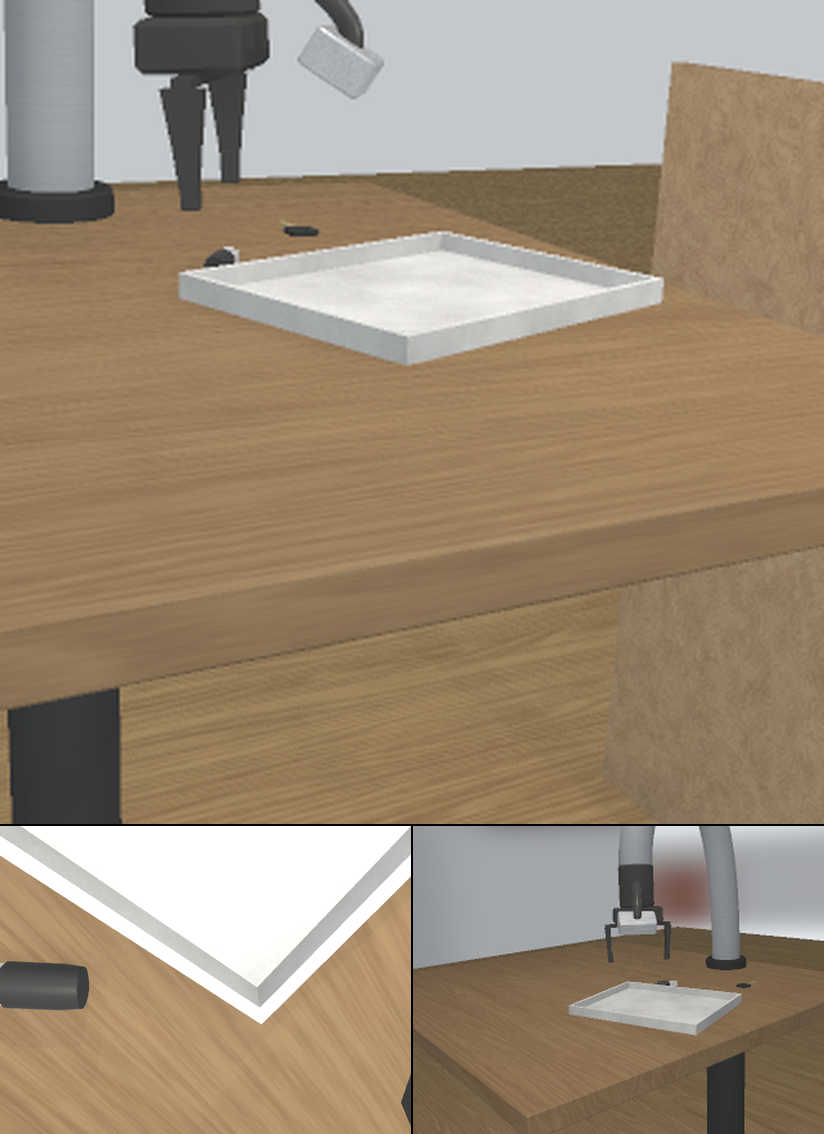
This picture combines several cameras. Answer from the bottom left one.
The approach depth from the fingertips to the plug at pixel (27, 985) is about 4.4 cm.
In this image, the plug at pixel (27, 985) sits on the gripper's left.
